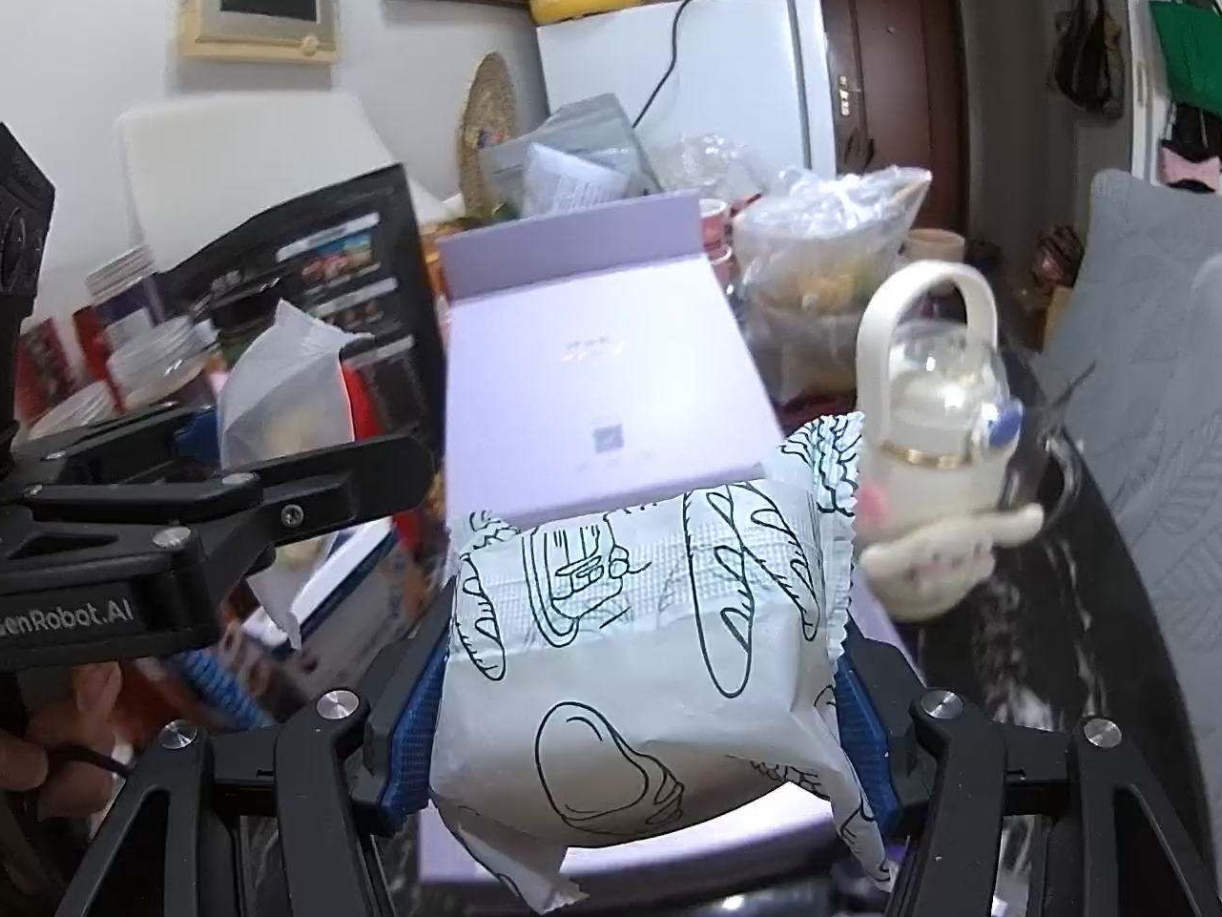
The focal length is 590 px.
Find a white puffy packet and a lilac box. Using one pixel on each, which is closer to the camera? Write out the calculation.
White puffy packet: at (644, 666), depth ≈ 7.1 cm
Lilac box: at (596, 370), depth ≈ 41.7 cm
Compare the depths: 7.1 < 41.7
Answer: white puffy packet
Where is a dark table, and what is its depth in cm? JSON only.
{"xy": [1025, 685], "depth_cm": 25.3}
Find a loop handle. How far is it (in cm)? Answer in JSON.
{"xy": [871, 354], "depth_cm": 24.5}
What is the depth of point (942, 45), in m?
2.73
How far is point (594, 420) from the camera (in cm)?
39.2
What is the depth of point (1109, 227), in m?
0.64
